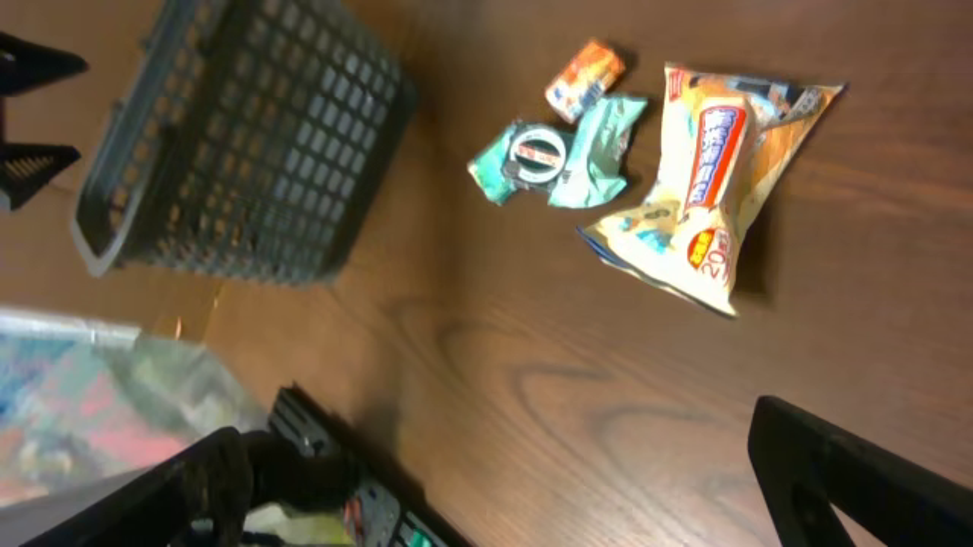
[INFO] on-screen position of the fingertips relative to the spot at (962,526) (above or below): above
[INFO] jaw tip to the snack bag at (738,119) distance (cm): 34.6
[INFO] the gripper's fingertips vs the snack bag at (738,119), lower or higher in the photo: lower
